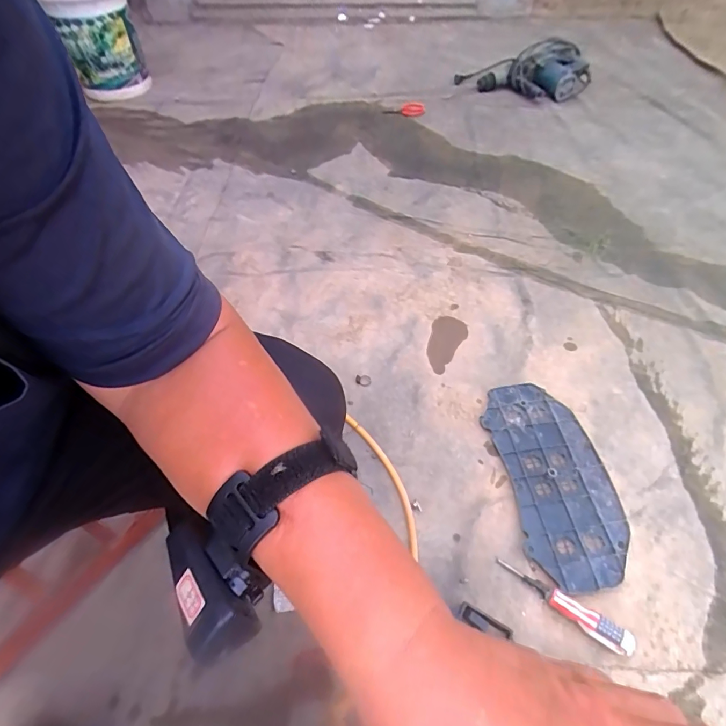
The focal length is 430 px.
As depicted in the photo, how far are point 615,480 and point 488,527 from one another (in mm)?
234

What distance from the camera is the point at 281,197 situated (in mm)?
1291

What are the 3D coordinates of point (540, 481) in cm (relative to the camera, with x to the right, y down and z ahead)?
(29.8, 19.9, 71.5)

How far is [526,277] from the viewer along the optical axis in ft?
3.302

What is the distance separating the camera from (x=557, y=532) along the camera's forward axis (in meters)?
0.666

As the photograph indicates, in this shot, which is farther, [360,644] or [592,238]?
[592,238]

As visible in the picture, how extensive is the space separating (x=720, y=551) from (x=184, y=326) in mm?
814

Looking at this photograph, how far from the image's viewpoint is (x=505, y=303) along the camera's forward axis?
37.62 inches

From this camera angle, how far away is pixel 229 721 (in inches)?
21.05

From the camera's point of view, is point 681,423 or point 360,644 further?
point 681,423

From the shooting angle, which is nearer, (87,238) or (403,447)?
(87,238)

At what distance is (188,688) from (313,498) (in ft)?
1.794

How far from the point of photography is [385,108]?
1692 mm

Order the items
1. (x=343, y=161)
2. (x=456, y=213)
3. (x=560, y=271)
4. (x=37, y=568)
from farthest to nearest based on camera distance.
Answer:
(x=343, y=161) → (x=456, y=213) → (x=560, y=271) → (x=37, y=568)

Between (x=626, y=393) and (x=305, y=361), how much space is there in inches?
27.66

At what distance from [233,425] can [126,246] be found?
10.1cm

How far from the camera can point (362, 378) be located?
0.855 meters

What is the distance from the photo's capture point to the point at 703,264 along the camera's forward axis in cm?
93.9

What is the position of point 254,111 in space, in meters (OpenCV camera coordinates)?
(-0.427, -0.989, 1.674)

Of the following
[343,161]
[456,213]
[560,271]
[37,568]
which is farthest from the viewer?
[343,161]

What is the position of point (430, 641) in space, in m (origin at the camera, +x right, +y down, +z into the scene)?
(0.028, 0.117, 0.178)

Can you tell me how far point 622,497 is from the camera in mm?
698

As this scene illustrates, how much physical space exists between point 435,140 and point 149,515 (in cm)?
141.7
